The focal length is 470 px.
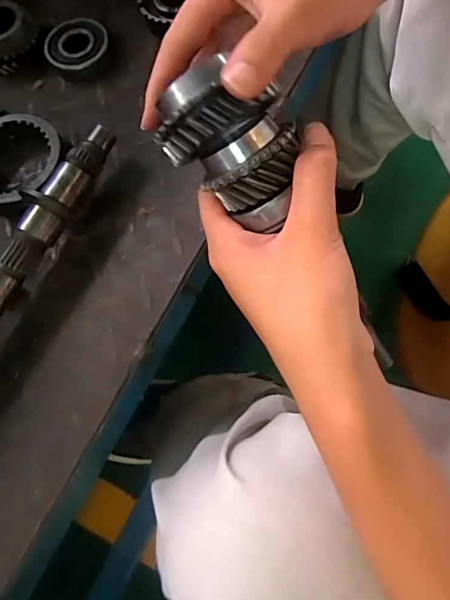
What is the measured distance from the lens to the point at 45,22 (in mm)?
385

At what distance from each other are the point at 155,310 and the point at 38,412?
0.290 feet

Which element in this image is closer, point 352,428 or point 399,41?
point 352,428

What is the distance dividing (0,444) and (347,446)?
20.6 cm

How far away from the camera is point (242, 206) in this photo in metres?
0.224

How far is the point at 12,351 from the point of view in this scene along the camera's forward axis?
0.311m

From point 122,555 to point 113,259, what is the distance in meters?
0.524

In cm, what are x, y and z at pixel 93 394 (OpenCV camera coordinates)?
(-7.5, 5.3, 29.4)

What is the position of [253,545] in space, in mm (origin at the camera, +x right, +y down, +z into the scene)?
(15, 112, 230)

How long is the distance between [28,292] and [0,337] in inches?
1.26

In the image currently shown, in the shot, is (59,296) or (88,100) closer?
(59,296)

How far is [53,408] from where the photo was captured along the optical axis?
0.296 m

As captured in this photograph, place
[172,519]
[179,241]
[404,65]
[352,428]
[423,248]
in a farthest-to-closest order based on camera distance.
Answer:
1. [423,248]
2. [404,65]
3. [179,241]
4. [172,519]
5. [352,428]

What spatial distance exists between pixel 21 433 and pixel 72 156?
171 mm

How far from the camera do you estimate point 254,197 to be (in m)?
0.220

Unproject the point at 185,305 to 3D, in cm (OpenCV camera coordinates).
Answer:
(-2.6, 0.1, 33.4)

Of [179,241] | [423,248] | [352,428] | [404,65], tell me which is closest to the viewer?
[352,428]

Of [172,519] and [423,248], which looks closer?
[172,519]

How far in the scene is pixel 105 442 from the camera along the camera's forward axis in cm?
29.7

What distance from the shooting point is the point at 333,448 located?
201 mm

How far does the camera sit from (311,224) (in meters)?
0.198

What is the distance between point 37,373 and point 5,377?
0.020m

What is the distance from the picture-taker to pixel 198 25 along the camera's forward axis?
224 mm
